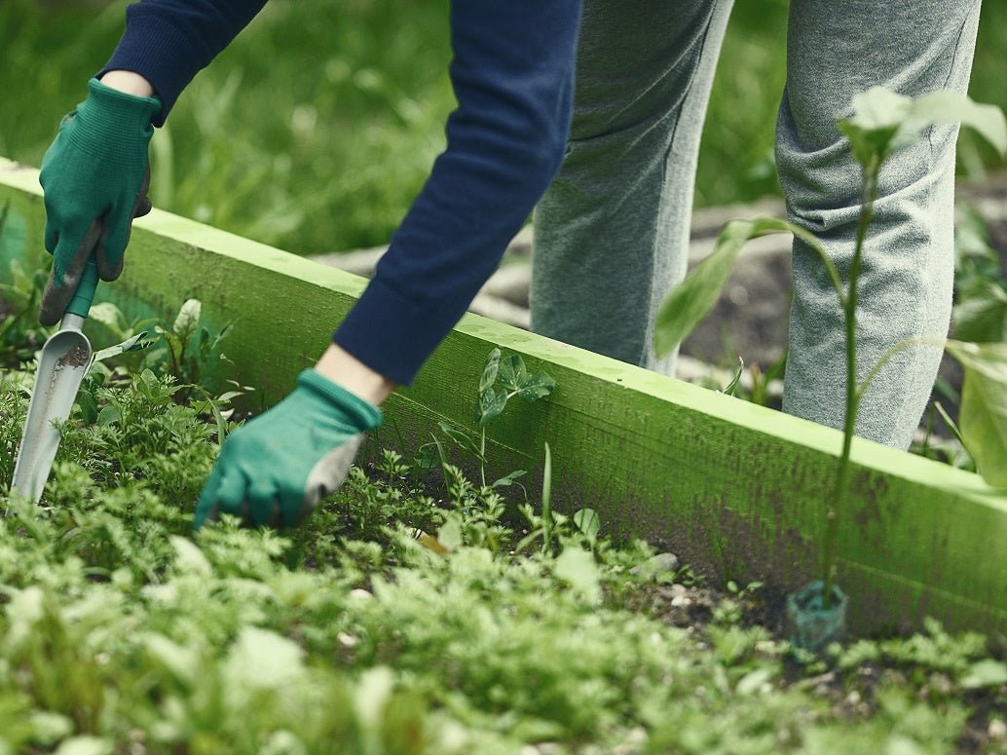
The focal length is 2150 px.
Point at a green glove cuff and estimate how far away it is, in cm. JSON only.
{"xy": [114, 121], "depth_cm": 169.8}
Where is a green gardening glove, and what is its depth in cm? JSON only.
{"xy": [93, 190], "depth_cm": 171.0}
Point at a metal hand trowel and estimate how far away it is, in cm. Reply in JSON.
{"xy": [54, 391], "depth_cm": 166.0}
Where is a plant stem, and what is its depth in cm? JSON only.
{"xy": [852, 375], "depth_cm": 143.0}
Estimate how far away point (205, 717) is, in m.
1.267
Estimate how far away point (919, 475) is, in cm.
147.2
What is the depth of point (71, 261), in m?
1.721
